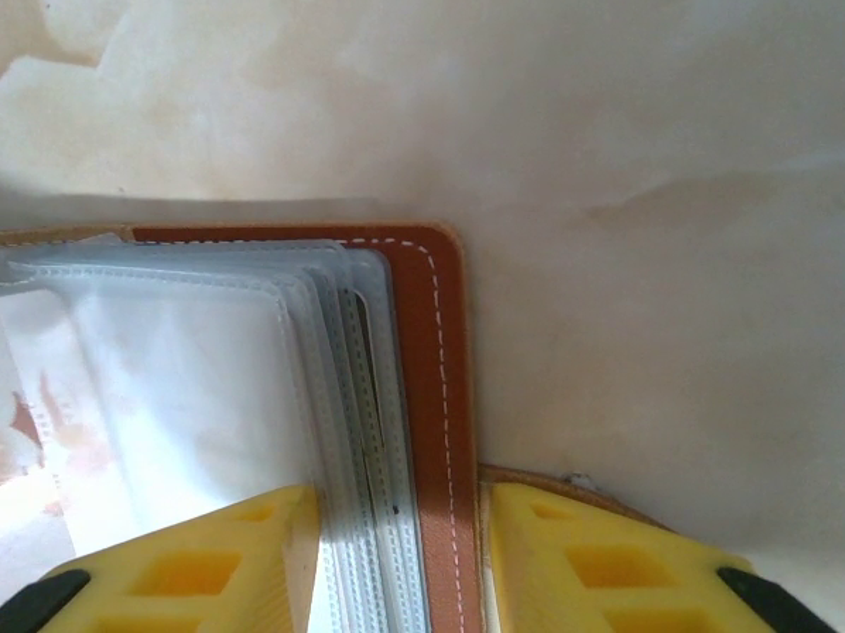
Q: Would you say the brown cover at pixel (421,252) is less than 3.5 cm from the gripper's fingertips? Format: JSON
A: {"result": false}
